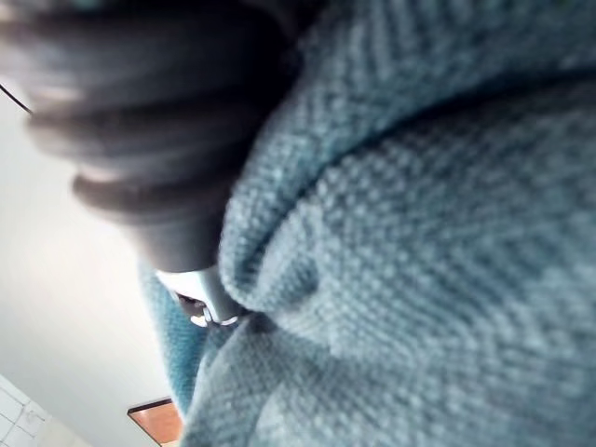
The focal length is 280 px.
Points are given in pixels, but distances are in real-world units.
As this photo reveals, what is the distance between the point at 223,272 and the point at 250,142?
0.03 metres

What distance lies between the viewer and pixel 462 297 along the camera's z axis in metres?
0.05

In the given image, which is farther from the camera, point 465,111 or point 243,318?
point 243,318

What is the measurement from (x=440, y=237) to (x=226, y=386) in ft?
0.20

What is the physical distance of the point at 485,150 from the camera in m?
0.05

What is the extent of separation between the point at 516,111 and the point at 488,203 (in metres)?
0.02

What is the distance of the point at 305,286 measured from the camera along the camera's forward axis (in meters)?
0.06

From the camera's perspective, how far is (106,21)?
4.4 centimetres

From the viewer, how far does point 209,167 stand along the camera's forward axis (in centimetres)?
6.0

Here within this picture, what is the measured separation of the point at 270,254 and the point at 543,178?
51 mm

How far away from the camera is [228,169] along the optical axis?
0.06 m

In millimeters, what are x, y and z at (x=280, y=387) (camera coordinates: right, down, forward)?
(-2, 37, 68)

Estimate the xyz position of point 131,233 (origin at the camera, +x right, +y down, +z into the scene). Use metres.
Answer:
(-0.039, 0.000, 0.068)

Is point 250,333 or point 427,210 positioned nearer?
point 427,210

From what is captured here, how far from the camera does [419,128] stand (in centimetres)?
5.2

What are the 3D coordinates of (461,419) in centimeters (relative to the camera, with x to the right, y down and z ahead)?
(3.2, 3.5, 5.2)

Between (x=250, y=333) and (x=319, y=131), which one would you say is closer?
(x=319, y=131)

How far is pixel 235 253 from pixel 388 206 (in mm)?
35

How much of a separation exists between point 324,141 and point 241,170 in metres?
0.02

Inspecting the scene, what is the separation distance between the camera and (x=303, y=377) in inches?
2.60

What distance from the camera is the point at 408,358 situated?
5.7cm
